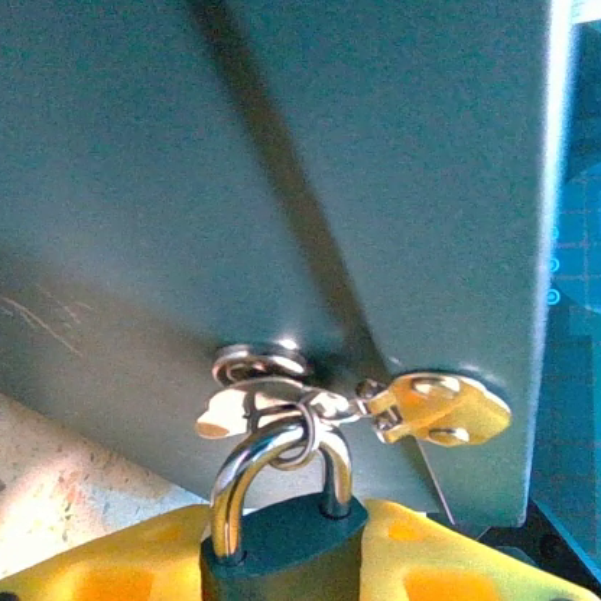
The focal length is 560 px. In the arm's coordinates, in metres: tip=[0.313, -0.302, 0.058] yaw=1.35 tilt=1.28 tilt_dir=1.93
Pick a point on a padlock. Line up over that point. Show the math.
Padlock: at (282, 584)
Going straight down, the gripper lands at: (57, 509)
Error right in the picture: about -0.017 m (as if seen from straight overhead; perspective puts the point's pixel right of the landing spot)
Error up in the picture: about -0.002 m
Picture right, in the arm's axes = (cos(yaw), sin(yaw)) = (cos(1.35), sin(1.35)) = (0.219, 0.976)
Picture up, in the arm's axes = (-sin(yaw), cos(yaw)) = (-0.976, 0.219)
Move = error right * picture right + error up * picture up = -0.017 * (0.219, 0.976) + (-0.002) * (-0.976, 0.219) = (-0.002, -0.017) m
Goal = tip + move = (0.313, -0.302) + (-0.002, -0.017) = (0.311, -0.319) m
Distance to move = sqrt((-0.002)^2 + (-0.017)^2) = 0.017 m
Lined up to begin with (within 0.02 m)? 0.017 < 0.02, so yes
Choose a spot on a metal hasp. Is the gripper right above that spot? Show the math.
Metal hasp: at (435, 411)
Going straight down, the gripper lands at: (57, 509)
Error right in the picture: about -0.015 m (as if seen from straight overhead; perspective puts the point's pixel right of the landing spot)
Error up in the picture: about 0.022 m
Picture right, in the arm's axes = (cos(yaw), sin(yaw)) = (cos(1.35), sin(1.35)) = (0.219, 0.976)
Picture up, in the arm's axes = (-sin(yaw), cos(yaw)) = (-0.976, 0.219)
Move = error right * picture right + error up * picture up = -0.015 * (0.219, 0.976) + 0.022 * (-0.976, 0.219) = (-0.025, -0.010) m
Goal = tip + move = (0.313, -0.302) + (-0.025, -0.010) = (0.288, -0.312) m
Distance to move = sqrt((-0.025)^2 + (-0.010)^2) = 0.027 m
Lined up (within 0.02 m)? 0.027 >= 0.02, so no
